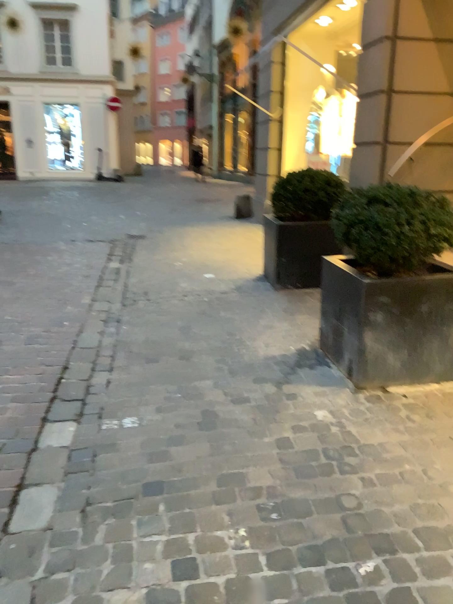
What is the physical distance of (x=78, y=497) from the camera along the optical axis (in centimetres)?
186

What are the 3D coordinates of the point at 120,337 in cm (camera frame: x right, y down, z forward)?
(-72, 29, 341)

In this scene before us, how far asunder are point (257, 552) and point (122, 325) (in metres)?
2.28

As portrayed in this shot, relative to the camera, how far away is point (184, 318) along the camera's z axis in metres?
3.77

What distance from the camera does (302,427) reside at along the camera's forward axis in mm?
2312

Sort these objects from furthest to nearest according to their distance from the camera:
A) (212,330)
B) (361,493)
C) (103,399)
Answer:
(212,330) → (103,399) → (361,493)

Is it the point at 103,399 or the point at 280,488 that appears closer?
the point at 280,488

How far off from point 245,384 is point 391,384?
0.79 metres

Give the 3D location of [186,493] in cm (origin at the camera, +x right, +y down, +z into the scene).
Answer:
(-15, 74, 187)

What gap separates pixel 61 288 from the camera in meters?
4.50

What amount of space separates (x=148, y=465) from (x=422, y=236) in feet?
5.40

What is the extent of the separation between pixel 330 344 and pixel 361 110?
235cm

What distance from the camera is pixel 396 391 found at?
103 inches

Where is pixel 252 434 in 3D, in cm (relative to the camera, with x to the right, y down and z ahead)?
(12, 63, 226)

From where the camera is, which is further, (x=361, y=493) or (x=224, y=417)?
(x=224, y=417)

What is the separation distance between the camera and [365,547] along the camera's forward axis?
161cm

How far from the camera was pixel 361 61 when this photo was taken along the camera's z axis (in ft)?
14.1

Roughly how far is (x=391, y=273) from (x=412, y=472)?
110 centimetres

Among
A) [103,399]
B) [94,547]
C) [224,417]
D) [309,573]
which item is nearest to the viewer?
[309,573]

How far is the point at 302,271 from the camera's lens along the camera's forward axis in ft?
14.6

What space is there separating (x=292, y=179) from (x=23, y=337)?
2.57m

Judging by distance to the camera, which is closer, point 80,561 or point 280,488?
point 80,561

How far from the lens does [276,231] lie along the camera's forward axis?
172 inches
